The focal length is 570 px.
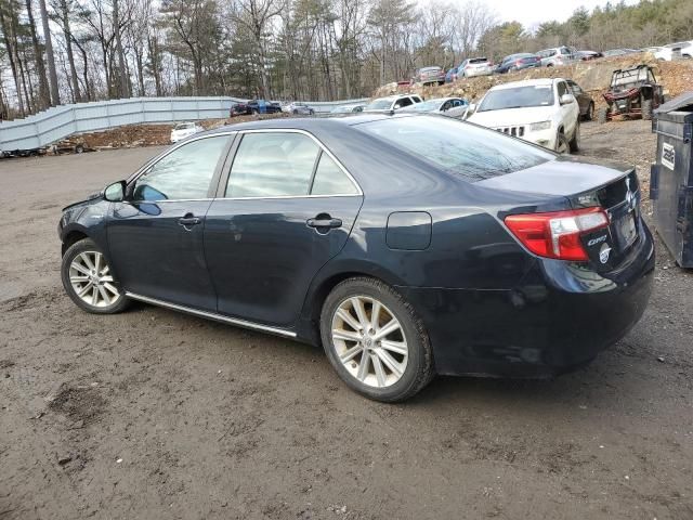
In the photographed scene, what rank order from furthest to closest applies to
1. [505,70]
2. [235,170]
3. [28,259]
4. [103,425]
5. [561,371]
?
1. [505,70]
2. [28,259]
3. [235,170]
4. [103,425]
5. [561,371]

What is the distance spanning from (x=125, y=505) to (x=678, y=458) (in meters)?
2.51

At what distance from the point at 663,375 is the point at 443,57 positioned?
3083 inches

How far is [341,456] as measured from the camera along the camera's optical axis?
283 cm

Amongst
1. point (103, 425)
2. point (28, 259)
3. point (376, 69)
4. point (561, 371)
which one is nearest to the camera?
point (561, 371)

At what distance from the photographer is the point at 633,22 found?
78.0m

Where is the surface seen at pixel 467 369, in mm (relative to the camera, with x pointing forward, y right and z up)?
(2906, 613, -558)

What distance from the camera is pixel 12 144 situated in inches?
1126

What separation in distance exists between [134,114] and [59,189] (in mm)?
22057

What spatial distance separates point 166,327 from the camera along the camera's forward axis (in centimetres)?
466

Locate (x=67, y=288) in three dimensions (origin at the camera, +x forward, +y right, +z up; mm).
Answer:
(5141, -2504, -258)

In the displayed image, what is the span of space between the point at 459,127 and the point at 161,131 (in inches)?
1286

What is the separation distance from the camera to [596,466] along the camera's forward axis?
2598mm

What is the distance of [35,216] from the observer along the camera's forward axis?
11.1 metres

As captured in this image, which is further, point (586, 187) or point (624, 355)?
point (624, 355)

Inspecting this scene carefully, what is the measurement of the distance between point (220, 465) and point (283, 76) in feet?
242

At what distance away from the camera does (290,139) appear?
3.63 m

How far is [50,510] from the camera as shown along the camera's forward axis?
8.47 ft

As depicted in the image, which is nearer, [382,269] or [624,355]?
[382,269]

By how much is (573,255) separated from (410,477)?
1.27 metres

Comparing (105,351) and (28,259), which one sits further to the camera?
(28,259)

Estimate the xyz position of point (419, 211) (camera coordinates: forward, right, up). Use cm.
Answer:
(290, 37, 24)

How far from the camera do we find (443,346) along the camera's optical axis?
115 inches
